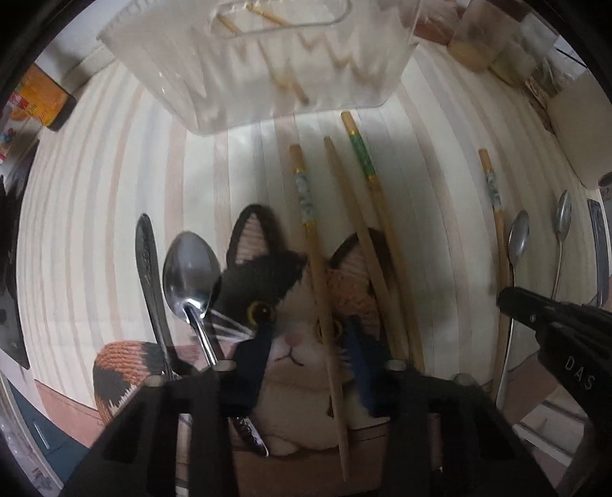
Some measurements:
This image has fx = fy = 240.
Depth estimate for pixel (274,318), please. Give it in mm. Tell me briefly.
Depth: 130 mm.
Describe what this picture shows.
A gripper is held above chopsticks and spoons laid out on a striped cloth printed with a cat, with a translucent plastic basket at the top.
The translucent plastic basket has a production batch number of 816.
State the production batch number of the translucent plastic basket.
The basket's production batch number is 816.
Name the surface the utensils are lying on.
A striped cloth with a cat print
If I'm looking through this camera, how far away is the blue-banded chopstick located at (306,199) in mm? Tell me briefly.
It's roughly 136 mm from the lens.
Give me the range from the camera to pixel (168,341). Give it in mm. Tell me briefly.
About 129 mm from the camera.
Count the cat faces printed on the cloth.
One cat face
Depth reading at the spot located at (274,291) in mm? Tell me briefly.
Roughly 132 mm.
